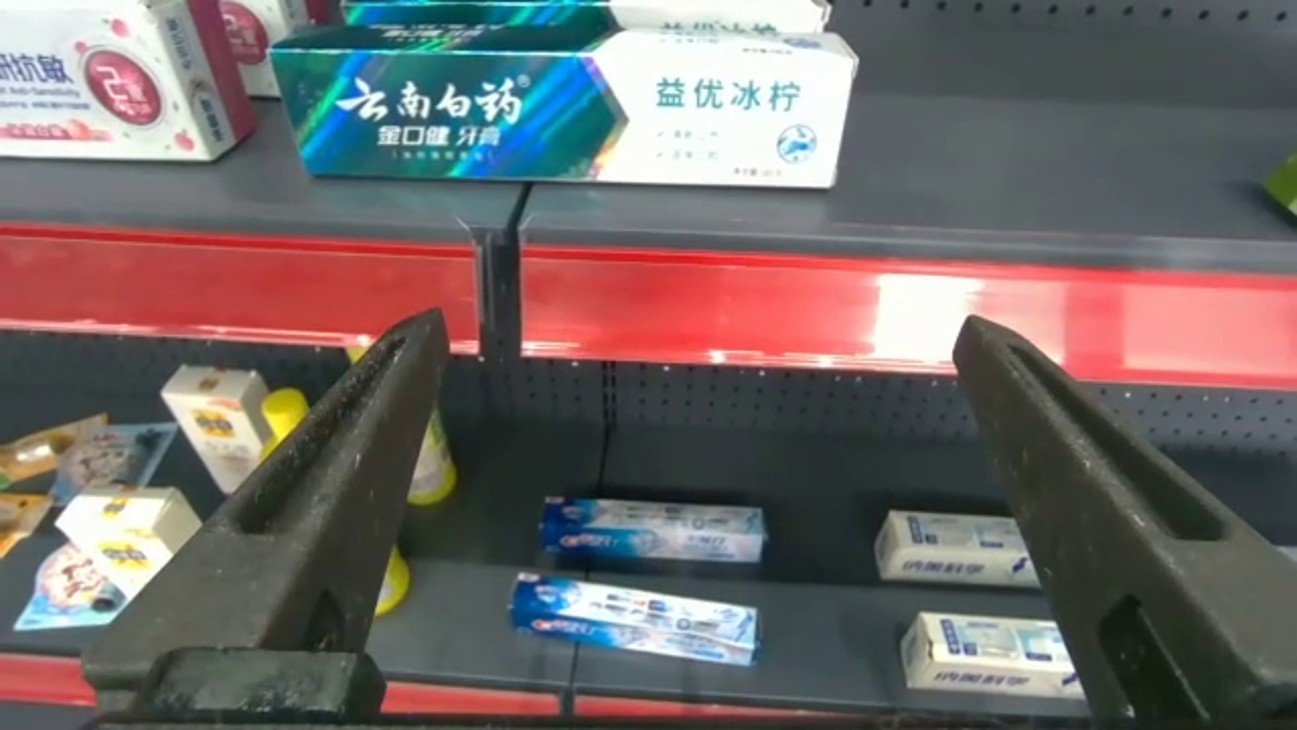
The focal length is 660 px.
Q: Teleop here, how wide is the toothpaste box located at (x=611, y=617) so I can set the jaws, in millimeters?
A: About 51 millimeters across.
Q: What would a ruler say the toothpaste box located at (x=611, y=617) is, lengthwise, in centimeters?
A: 20 centimeters or so.
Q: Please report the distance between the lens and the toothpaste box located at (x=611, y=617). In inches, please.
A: 21 inches or so.
